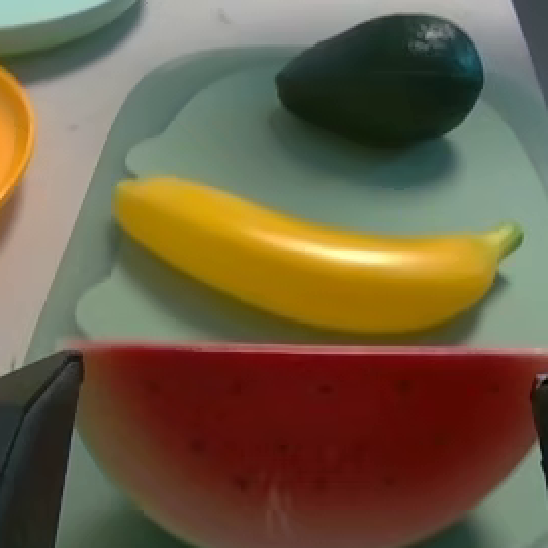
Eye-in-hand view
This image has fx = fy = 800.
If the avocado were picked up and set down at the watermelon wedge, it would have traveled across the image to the left.
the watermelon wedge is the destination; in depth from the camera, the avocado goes closer
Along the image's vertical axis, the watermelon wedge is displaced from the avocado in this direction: down.
